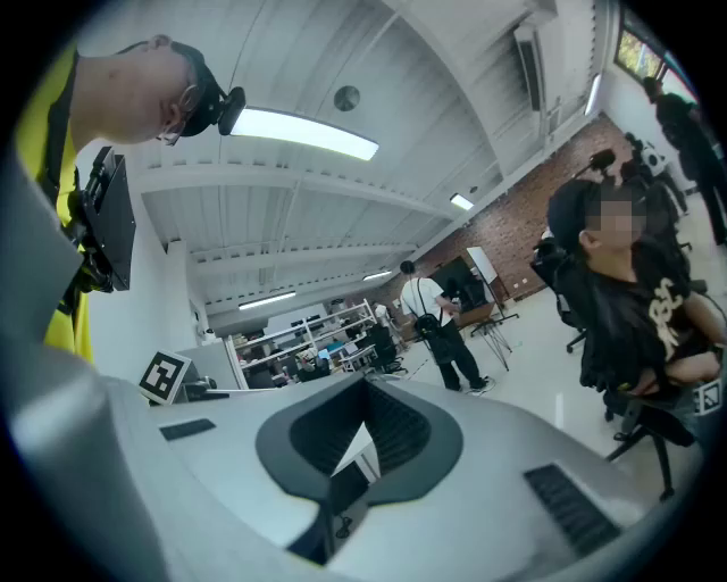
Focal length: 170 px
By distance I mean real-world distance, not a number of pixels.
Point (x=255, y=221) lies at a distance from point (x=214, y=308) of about 8.6 ft.
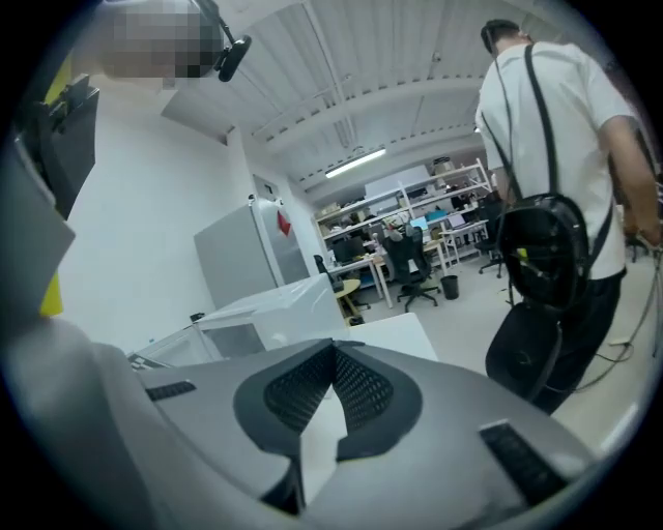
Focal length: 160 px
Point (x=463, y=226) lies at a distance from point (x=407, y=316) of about 10.0 ft.
